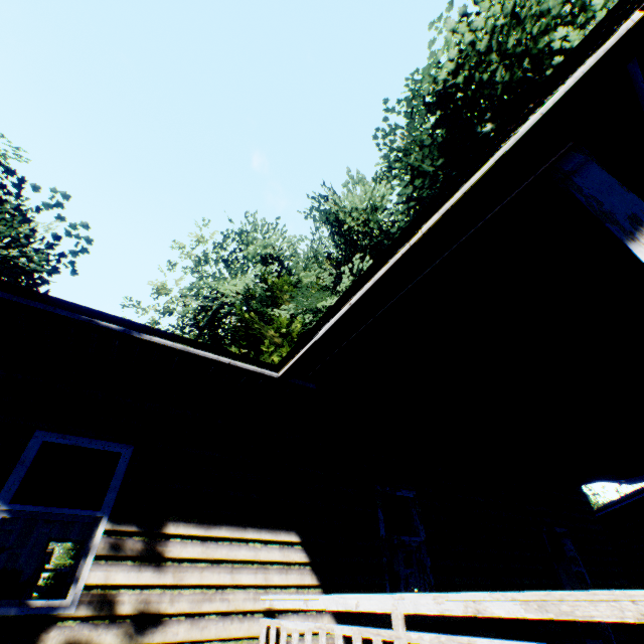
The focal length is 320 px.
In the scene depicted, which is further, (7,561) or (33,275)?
(33,275)

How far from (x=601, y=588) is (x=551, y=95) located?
35.2 feet

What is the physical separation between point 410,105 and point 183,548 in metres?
15.1

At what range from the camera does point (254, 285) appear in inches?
653

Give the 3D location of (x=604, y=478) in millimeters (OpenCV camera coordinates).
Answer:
(7978, 4423, 9102)

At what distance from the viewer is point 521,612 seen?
5.65ft

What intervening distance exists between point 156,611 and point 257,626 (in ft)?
3.87

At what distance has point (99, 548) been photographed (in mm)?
3451

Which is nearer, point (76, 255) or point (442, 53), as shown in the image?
point (442, 53)

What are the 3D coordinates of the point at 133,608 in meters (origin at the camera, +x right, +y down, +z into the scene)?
(-1.96, 2.97, 3.34)

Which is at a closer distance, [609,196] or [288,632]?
[609,196]

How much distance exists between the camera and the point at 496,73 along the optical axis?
7730 millimetres

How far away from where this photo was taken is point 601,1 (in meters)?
5.59

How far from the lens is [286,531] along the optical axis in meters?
4.55

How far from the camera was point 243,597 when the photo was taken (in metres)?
3.88

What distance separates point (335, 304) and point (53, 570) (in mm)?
13141

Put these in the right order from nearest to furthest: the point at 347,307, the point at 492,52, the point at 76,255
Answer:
the point at 347,307 < the point at 492,52 < the point at 76,255

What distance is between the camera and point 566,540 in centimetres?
800

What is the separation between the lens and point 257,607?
390cm

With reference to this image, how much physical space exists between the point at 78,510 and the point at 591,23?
14.3m

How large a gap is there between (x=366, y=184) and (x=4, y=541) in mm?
16886

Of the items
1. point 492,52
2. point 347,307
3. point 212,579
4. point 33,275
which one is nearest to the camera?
point 347,307

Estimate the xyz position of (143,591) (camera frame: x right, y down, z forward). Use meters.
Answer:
(-1.92, 2.89, 3.45)
